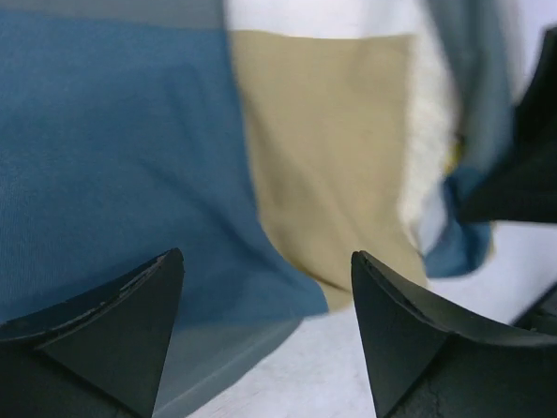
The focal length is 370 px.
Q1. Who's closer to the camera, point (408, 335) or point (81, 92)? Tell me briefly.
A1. That would be point (408, 335).

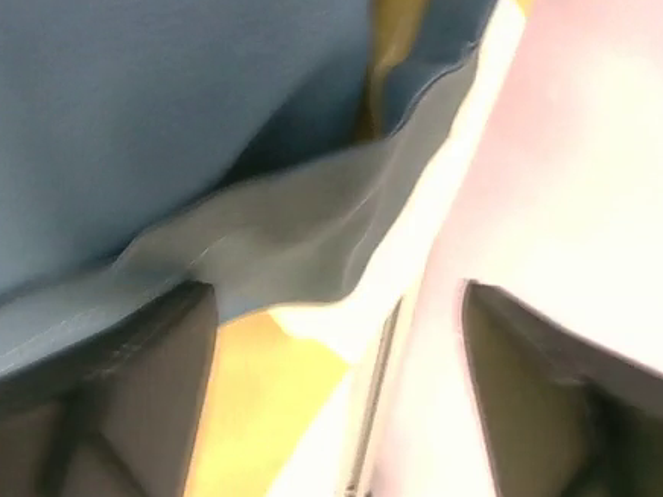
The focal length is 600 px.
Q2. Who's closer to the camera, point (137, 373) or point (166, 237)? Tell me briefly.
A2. That would be point (137, 373).

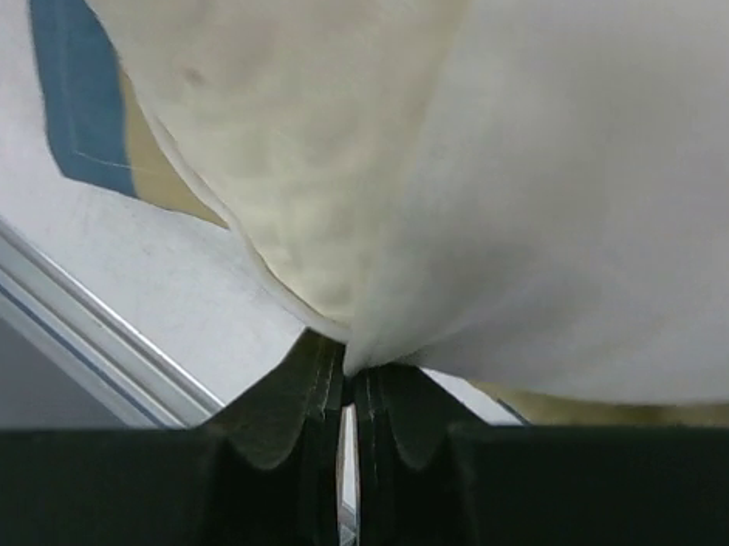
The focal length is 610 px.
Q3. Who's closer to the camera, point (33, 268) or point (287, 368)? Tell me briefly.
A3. That would be point (287, 368).

